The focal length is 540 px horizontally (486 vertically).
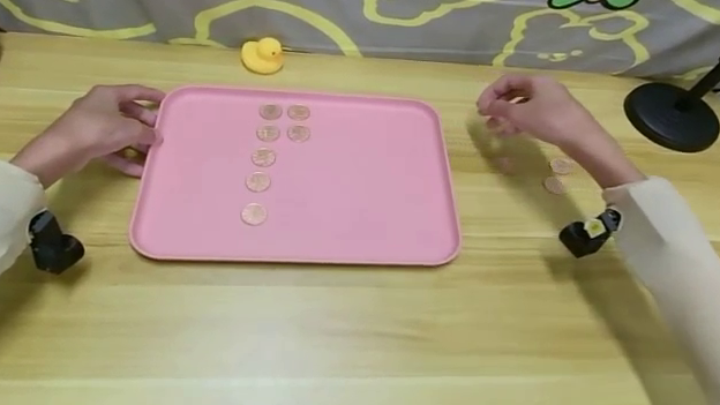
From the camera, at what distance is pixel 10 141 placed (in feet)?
1.668

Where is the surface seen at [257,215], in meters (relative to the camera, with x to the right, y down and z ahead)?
(-0.098, 0.013, 0.516)

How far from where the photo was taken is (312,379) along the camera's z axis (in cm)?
45.1

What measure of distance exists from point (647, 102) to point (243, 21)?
50.8cm

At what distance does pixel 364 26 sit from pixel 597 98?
1.048 ft

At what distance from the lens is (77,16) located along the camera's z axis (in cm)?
57.2

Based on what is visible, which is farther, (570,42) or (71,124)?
(570,42)

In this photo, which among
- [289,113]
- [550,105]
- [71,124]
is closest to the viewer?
[71,124]

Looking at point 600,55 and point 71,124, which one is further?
point 600,55

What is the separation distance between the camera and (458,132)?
61.3cm

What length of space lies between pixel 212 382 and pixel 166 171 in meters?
0.216

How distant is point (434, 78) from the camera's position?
2.147 ft

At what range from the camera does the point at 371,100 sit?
0.613 m

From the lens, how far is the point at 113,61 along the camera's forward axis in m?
0.618

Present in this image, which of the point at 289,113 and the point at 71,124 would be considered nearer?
the point at 71,124

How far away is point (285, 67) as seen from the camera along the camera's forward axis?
0.628 meters

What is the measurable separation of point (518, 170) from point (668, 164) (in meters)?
0.211

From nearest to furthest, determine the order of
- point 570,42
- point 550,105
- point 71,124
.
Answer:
point 71,124 < point 550,105 < point 570,42

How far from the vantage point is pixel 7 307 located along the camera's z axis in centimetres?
44.3

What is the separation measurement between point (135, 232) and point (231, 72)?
241mm

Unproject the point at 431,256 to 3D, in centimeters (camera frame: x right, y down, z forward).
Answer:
(6.6, 5.4, 51.0)

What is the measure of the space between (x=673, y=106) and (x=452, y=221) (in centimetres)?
35.3

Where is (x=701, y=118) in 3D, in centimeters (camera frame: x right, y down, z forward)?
(41.9, -11.5, 65.8)
